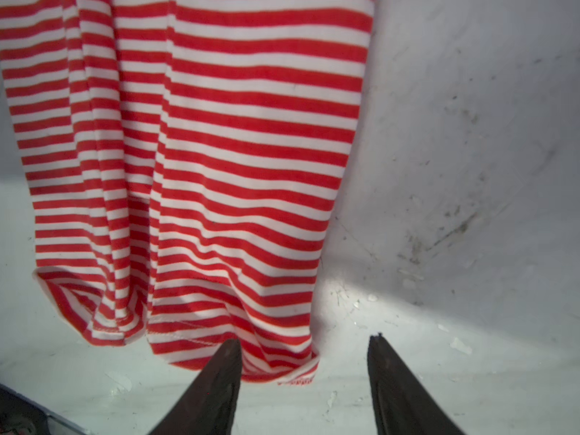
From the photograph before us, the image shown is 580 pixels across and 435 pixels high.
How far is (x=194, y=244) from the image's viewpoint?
0.129 m

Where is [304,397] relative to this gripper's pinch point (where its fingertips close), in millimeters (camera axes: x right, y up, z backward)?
(4, -52, -53)

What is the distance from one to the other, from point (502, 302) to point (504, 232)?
29 mm

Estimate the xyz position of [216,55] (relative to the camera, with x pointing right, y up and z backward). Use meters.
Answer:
(-0.030, 0.064, -0.103)

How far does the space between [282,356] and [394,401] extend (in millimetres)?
66

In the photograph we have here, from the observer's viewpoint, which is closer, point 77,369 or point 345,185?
point 345,185

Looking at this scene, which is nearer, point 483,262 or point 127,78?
point 483,262

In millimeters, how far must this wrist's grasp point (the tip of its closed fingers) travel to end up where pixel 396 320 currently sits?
52

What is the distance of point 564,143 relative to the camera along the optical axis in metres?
0.081

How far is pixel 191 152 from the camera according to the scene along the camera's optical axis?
116 mm

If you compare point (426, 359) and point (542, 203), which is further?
point (426, 359)

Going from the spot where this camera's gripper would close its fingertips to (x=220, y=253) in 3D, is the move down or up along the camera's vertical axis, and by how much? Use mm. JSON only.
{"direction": "up", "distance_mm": 33}

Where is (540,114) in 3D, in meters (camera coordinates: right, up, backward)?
(0.089, 0.034, -0.082)

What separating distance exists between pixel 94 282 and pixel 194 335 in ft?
0.259

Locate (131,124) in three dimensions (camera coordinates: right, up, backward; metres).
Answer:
(-0.080, 0.044, -0.127)

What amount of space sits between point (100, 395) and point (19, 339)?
4.03 inches

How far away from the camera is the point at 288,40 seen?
0.094 m

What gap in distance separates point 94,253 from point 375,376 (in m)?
0.157

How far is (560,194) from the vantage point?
0.279ft

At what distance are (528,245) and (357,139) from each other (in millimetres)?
78

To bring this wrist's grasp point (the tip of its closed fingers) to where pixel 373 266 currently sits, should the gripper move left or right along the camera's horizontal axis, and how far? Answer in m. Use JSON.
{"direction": "right", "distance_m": 0.035}

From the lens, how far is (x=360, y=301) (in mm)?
122

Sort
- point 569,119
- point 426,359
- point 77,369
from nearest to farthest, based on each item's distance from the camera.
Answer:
1. point 569,119
2. point 426,359
3. point 77,369

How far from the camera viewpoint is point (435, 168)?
9.6cm

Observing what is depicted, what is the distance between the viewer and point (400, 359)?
0.256ft

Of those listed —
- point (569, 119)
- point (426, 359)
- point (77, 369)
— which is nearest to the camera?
point (569, 119)

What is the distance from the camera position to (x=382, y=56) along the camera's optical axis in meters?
0.093
